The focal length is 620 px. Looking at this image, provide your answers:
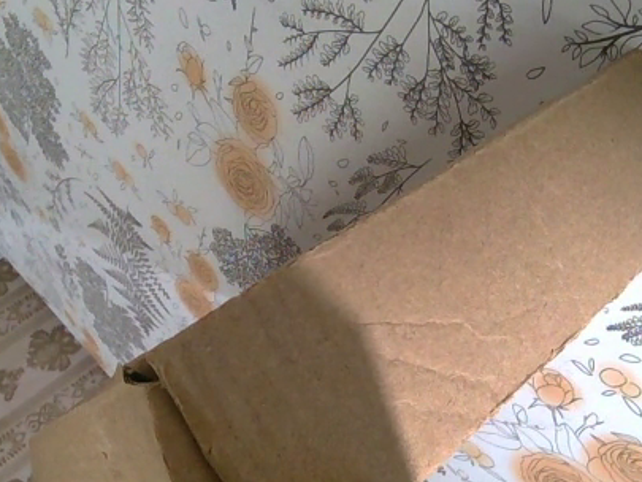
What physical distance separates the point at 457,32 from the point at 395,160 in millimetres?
53

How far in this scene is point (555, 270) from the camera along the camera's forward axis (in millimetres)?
123

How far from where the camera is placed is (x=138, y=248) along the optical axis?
0.435 meters

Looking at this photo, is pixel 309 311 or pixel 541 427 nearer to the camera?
pixel 309 311

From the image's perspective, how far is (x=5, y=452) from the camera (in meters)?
0.714

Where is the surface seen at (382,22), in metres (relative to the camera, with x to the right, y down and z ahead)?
(0.019, -0.067, 0.198)

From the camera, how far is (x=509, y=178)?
0.403 feet

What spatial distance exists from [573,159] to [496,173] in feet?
0.072

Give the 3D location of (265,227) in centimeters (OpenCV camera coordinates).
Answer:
(-2.8, -0.6, 30.6)

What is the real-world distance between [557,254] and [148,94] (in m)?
0.245

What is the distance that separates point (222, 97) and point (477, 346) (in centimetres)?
19.6

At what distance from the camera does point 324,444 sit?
0.295ft

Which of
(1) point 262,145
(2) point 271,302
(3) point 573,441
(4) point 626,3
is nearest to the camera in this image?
(2) point 271,302

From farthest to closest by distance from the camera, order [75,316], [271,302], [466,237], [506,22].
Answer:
[75,316] → [506,22] → [466,237] → [271,302]

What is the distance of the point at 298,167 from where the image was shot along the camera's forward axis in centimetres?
26.3

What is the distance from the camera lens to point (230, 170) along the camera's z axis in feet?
0.984

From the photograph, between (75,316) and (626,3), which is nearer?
(626,3)

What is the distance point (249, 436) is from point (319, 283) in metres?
0.026

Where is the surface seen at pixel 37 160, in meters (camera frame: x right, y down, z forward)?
(-0.224, -0.063, 0.480)

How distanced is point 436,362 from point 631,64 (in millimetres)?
91

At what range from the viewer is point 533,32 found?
16.8 cm

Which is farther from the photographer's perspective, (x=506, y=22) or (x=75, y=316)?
(x=75, y=316)

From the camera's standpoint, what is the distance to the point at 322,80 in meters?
0.228
